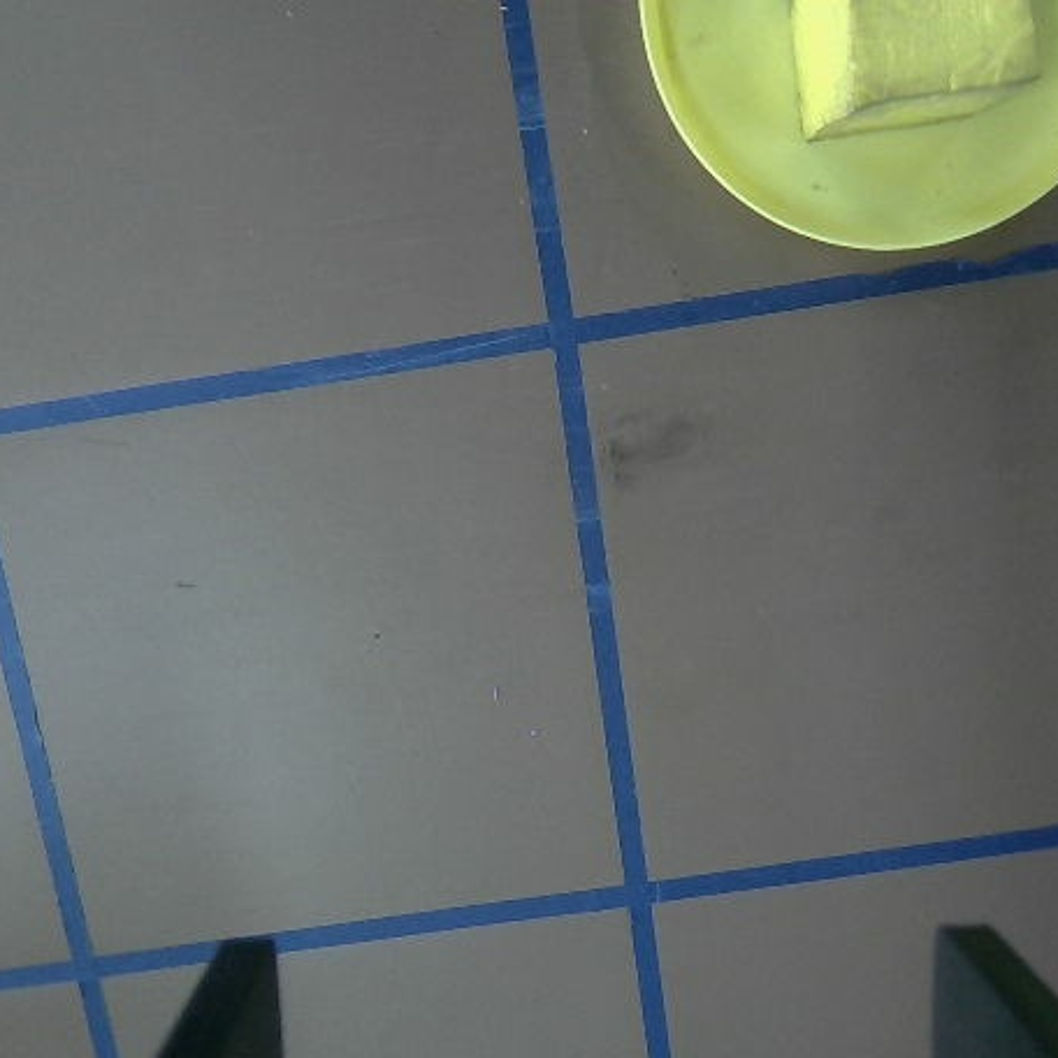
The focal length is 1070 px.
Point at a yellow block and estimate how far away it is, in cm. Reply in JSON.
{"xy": [880, 63], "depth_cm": 34.5}
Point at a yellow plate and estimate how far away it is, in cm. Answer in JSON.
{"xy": [908, 186], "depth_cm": 40.6}
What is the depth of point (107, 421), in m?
0.43
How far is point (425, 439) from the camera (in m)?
0.43
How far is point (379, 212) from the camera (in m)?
0.41
